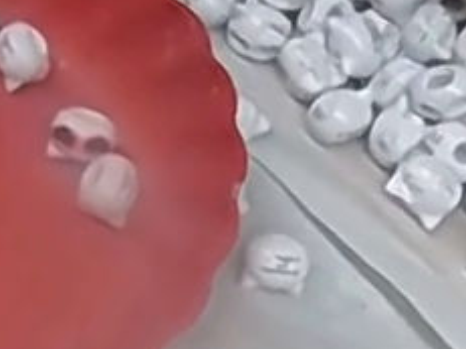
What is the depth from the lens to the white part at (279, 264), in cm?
44.8
